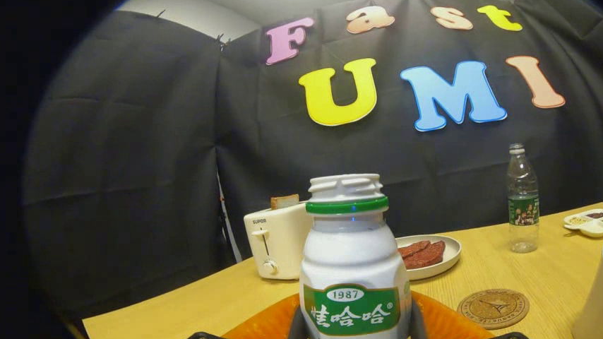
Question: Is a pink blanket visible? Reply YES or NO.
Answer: NO

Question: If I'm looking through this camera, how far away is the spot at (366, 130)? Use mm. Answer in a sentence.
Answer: The distance from the camera to the spot at (366, 130) is 746 mm.

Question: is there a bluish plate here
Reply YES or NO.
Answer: NO

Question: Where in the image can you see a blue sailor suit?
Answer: I don't see the blue sailor suit anywhere in the frame.

